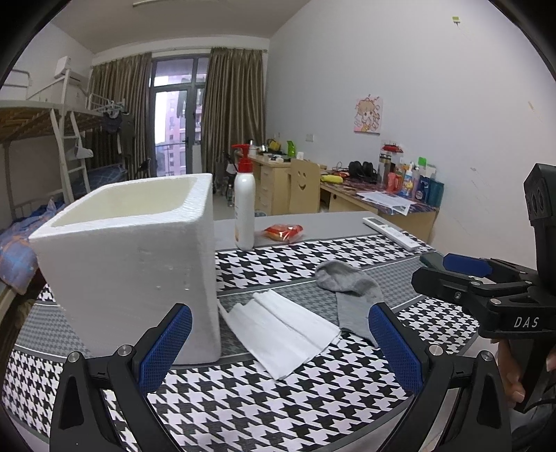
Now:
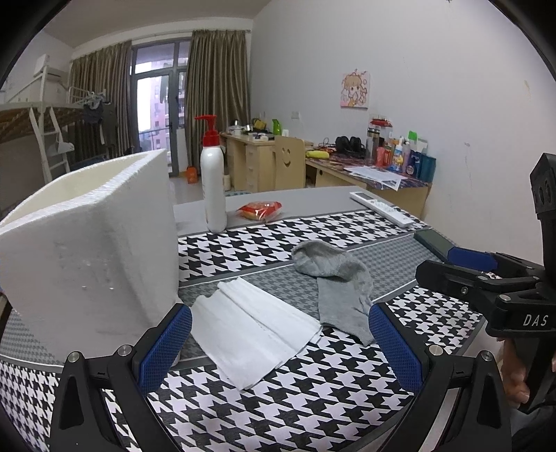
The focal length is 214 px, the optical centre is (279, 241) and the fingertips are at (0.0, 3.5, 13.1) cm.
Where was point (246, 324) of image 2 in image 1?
[278, 328]
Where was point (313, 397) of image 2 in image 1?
[335, 387]
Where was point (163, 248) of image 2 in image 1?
[209, 261]
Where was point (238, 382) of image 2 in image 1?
[273, 374]
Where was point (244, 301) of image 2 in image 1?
[276, 310]
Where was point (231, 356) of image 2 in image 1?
[267, 353]
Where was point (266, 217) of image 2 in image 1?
[289, 238]
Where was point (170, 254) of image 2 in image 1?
[214, 266]
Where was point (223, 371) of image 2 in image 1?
[262, 365]
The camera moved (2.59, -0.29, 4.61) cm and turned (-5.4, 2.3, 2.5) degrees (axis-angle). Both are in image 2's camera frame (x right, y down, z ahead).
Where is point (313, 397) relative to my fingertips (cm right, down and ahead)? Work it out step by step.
Match in image 1: (335, 387)
Lens distortion: noticeable, but triangulation still works here
Without the rotation = (335, 387) rotated by (5.4, -2.3, -2.5) degrees = (329, 356)
Shift in y = 356 − 397 = -41 px
Pixels from centre = 356 − 241 = 115 px
Depth = (focal length × move down − pixels from centre × move ahead) / shift = (214 × (-0.29) − 115 × 4.61) / (-41) = (-62.06 − 530.15) / (-41) = -592.21 / (-41) = 14.4 cm
Right of the camera ≈ 3.0 cm
Down from the camera ≈ 13.2 cm
From the fingertips = (right, down, depth) − fingertips = (3.0, 13.2, 14.4) − (0.0, 3.5, 13.1) = (3.0, 9.7, 1.3) cm
Between the fingers? no
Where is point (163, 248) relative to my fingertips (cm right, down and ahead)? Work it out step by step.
Match in image 1: (209, 261)
Lens distortion: too large to triangulate
Depth ≈ 17.7 cm
Right of the camera ≈ -10.7 cm
Down from the camera ≈ 0.6 cm
From the fingertips = (right, down, depth) − fingertips = (-10.7, 0.6, 17.7) − (0.0, 3.5, 13.1) = (-10.7, -2.9, 4.6) cm
Between the fingers? no
